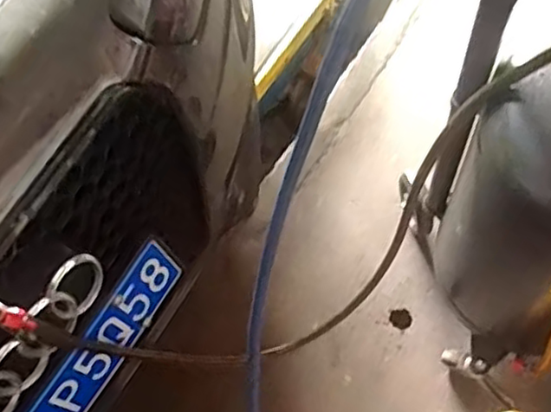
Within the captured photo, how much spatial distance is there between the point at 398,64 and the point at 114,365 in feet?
3.339

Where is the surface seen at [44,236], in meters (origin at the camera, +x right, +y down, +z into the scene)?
(-0.299, 0.043, 0.868)

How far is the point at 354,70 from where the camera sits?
65.36 inches

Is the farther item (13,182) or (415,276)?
(415,276)

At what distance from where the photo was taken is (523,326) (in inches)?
44.34

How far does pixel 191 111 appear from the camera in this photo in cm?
115.3

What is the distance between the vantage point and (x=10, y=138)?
0.860 metres

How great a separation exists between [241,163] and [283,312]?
13.82 inches

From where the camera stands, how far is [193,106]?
45.30 inches

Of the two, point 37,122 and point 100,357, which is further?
point 100,357

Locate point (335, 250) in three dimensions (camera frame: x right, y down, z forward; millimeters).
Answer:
(138, 103, 1465)

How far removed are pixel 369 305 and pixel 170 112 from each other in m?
0.640

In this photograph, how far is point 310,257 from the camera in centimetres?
147.7

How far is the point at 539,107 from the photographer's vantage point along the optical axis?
78.2 centimetres

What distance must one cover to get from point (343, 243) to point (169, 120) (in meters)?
0.615

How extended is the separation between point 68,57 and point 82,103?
6.2 cm

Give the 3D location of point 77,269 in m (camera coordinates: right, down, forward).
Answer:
(-0.264, 0.088, 0.886)

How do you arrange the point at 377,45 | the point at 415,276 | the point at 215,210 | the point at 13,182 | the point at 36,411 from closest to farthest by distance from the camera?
1. the point at 13,182
2. the point at 36,411
3. the point at 215,210
4. the point at 415,276
5. the point at 377,45

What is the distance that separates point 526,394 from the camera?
51.74 inches

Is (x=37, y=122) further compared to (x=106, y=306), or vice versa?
(x=106, y=306)

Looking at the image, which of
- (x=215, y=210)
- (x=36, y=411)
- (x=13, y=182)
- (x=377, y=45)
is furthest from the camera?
(x=377, y=45)

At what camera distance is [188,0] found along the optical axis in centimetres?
108.5

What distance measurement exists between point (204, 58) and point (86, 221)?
1.181 ft
